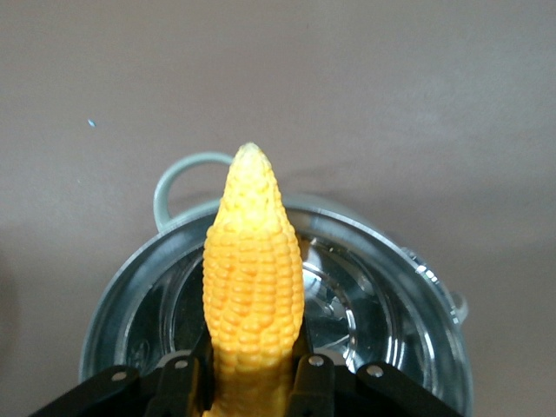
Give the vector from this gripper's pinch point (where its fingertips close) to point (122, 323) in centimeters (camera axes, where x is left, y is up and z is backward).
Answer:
(8.9, -1.2, -4.6)

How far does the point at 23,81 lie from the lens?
1.085 ft

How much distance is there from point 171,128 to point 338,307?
0.744 feet

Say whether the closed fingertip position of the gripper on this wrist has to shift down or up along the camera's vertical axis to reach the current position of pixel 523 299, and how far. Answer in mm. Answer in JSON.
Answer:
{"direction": "down", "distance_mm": 25}

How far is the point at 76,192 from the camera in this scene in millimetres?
333

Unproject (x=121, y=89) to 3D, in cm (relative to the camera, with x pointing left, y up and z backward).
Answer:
(15.5, 11.8, -32.5)

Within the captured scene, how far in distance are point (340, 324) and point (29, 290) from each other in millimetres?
314

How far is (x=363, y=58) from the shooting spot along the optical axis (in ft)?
1.021

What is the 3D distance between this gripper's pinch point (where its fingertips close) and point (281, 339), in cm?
4.2

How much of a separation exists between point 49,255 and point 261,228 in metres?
0.315

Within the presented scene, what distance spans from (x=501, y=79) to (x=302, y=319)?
0.299 metres

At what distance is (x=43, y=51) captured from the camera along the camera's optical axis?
1.076 feet

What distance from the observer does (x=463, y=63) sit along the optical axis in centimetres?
30.6

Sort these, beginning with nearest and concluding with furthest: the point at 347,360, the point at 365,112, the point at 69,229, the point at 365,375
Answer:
the point at 365,375
the point at 347,360
the point at 365,112
the point at 69,229

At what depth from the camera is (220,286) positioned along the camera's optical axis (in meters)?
0.126

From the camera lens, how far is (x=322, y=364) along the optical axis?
11.4 centimetres

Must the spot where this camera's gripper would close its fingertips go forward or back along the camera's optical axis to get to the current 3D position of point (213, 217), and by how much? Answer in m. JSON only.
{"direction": "forward", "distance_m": 0.032}

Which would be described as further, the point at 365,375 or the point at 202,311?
the point at 202,311

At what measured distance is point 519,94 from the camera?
30.5cm

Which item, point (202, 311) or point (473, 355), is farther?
point (473, 355)

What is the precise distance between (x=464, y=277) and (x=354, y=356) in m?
0.130

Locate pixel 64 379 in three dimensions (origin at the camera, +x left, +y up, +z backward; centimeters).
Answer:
(22.1, -17.4, -34.2)

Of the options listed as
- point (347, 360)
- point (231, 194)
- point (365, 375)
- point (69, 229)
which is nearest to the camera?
point (365, 375)

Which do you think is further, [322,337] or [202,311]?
[322,337]

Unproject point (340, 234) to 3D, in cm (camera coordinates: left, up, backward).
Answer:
(-3.5, -1.4, -19.4)

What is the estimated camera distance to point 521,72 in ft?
0.996

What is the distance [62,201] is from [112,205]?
2.08 inches
